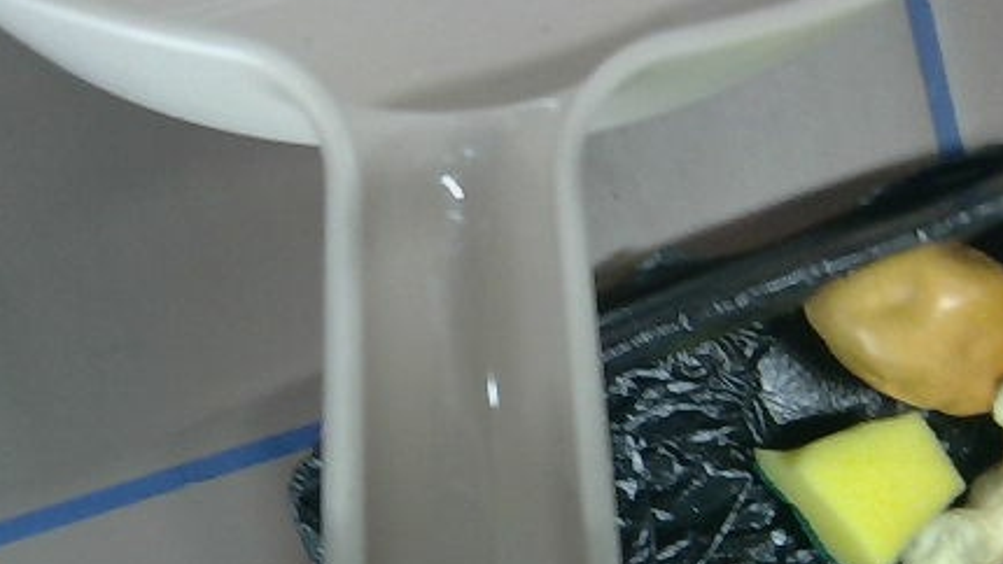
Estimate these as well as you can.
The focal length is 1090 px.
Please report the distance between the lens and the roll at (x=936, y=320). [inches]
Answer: About 16in from the camera.
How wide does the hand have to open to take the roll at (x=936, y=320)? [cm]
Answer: Looks like 7cm.
